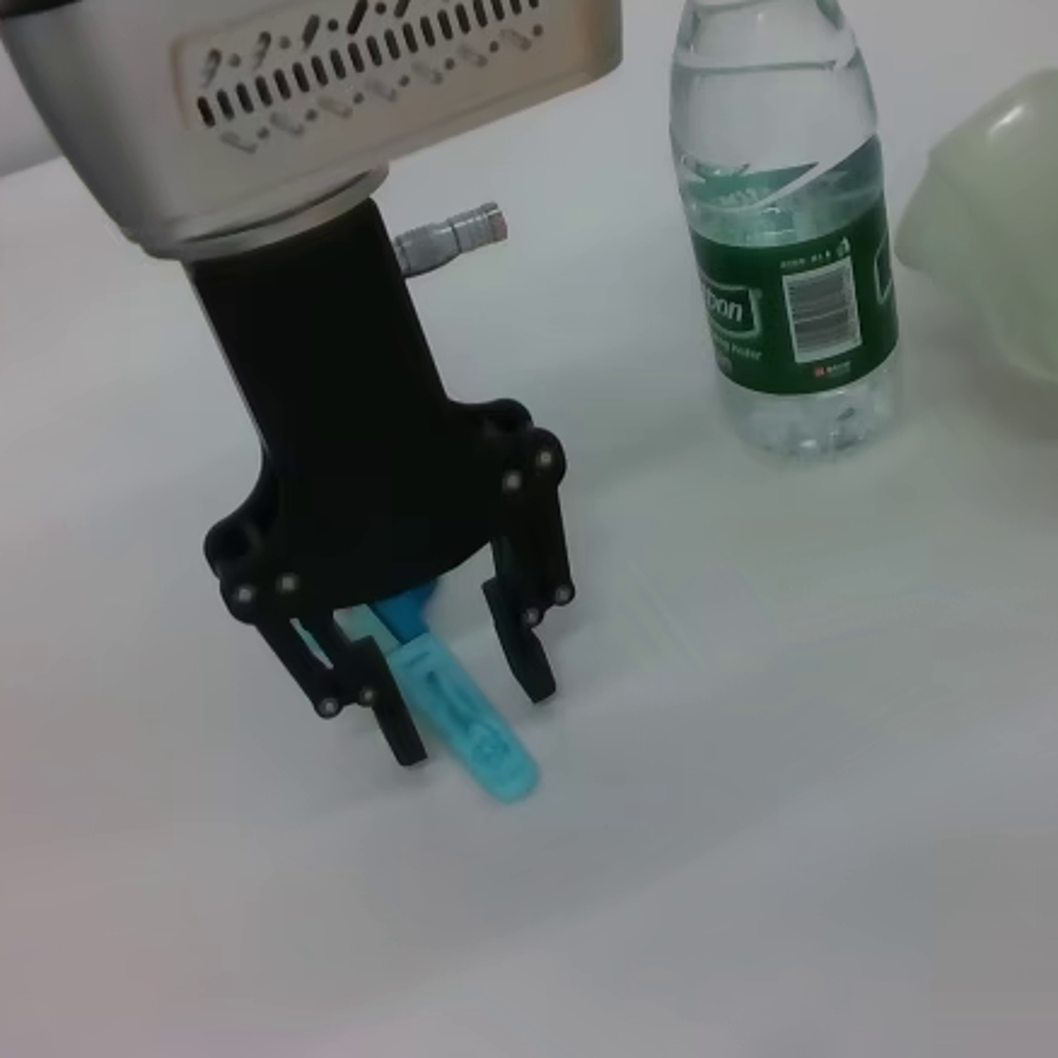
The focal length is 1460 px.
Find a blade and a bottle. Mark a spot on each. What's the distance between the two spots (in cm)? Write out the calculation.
Blade: at (467, 730), depth ≈ 39.6 cm
Bottle: at (793, 216), depth ≈ 41.1 cm
Offset across the image ≈ 16.8 cm
Depth offset = 41.1 − 39.6 = 1.5 cm
Distance = √(offset across the image² + depth offset²) = √(16.8² + 1.5²) = 16.9 cm
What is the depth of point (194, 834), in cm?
39.6
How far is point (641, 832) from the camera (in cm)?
36.7
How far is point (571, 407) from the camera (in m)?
0.51
